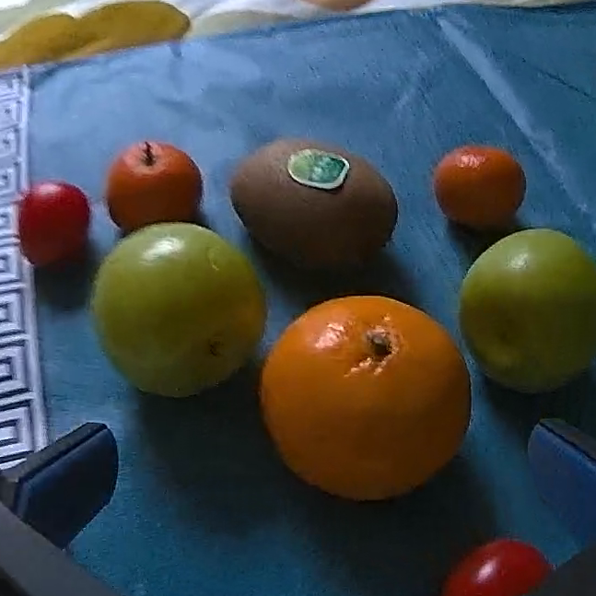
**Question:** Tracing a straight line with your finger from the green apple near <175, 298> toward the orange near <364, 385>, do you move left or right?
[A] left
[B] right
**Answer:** B

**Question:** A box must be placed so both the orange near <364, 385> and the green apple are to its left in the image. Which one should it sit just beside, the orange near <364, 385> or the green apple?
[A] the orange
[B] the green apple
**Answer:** A

